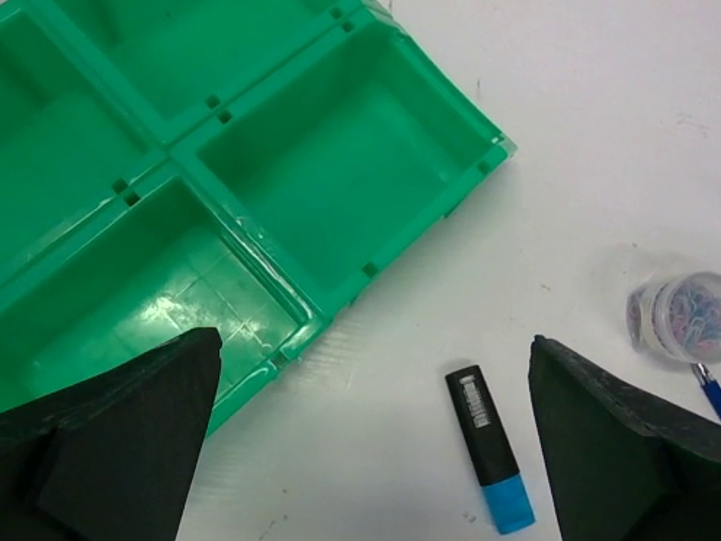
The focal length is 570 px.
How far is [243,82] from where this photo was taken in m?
0.31

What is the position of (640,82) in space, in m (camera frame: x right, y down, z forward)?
(0.215, -0.144, 0.425)

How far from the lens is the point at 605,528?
3.57 inches

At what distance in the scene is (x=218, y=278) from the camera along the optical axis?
1.199 feet

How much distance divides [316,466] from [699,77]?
1.338ft

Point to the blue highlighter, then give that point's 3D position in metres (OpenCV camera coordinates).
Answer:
[487, 448], at (0.080, 0.111, 0.350)

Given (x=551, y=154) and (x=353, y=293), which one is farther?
(x=551, y=154)

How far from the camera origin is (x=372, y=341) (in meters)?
0.37

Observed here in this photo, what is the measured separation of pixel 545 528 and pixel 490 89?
304 millimetres

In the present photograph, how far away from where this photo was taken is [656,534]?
73 mm

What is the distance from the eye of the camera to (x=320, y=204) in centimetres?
38.2

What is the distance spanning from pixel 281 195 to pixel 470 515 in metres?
0.24

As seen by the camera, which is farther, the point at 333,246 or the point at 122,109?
the point at 333,246

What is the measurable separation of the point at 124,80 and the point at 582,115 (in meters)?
0.31

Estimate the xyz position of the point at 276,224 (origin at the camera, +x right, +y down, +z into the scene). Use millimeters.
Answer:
(-54, -30, 376)

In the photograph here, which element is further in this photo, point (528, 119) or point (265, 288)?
point (528, 119)

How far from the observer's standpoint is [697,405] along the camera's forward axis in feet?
1.25

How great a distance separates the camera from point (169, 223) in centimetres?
33.6
